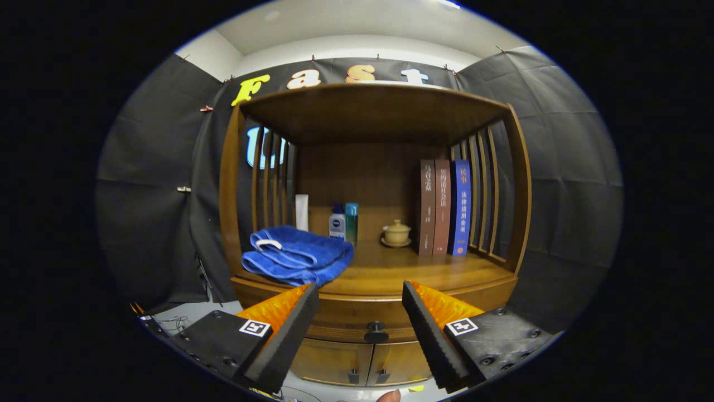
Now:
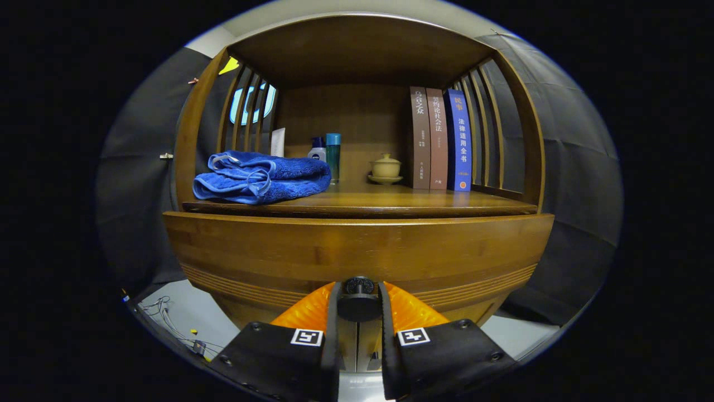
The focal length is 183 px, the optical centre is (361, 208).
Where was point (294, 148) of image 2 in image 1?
[315, 210]
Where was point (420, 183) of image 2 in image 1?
[425, 251]
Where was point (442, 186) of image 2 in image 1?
[443, 252]
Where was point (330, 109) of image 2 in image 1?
[347, 172]
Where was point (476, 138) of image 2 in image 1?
[476, 202]
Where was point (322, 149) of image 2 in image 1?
[342, 216]
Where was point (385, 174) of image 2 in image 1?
[396, 241]
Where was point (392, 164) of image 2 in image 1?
[402, 233]
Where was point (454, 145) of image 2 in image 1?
[456, 217]
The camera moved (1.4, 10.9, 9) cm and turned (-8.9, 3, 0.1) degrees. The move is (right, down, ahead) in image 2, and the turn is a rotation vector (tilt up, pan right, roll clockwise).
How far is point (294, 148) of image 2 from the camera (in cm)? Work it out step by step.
Same point in image 1: (315, 210)
Lens distortion: too large to triangulate
Depth ~ 47.8 cm
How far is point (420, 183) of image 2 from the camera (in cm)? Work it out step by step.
Same point in image 1: (425, 251)
Lens distortion: too large to triangulate
Depth ~ 35.3 cm
